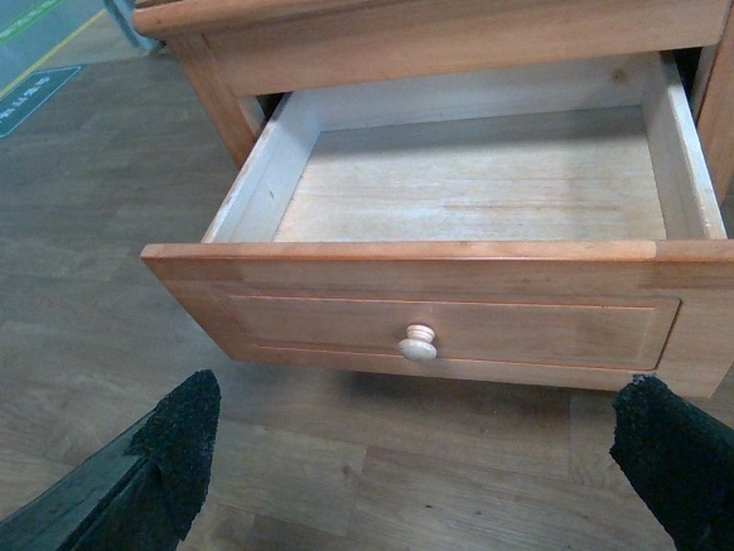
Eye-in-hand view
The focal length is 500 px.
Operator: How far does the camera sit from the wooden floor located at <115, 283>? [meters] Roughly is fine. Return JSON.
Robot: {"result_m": 1.00}
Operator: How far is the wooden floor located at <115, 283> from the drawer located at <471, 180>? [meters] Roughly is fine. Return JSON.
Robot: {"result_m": 0.81}
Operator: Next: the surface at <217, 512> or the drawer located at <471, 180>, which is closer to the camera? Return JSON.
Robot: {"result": "drawer located at <471, 180>"}
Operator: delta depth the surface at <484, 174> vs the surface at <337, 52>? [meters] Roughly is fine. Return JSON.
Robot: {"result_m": 0.07}
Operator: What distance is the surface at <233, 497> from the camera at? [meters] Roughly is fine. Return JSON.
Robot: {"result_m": 0.65}
